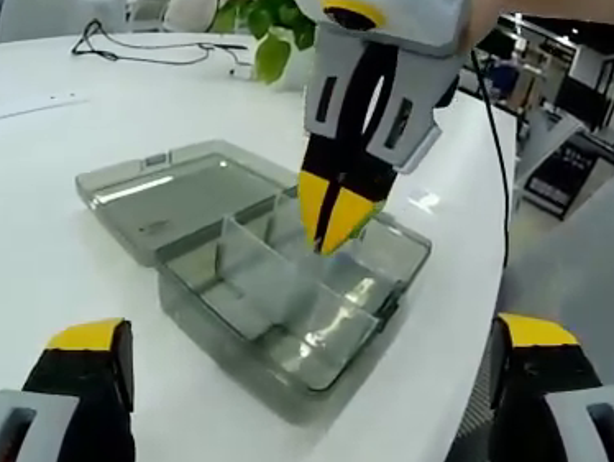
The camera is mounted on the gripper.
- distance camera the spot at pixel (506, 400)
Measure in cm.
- 7.4 centimeters
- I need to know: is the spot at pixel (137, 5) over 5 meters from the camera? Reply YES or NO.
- NO
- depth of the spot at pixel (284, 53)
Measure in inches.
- 23.8 inches
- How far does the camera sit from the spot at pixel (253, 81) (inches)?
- 27.1 inches
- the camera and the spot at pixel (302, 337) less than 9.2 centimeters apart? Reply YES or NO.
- NO
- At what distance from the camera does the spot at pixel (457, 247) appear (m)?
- 0.348 meters
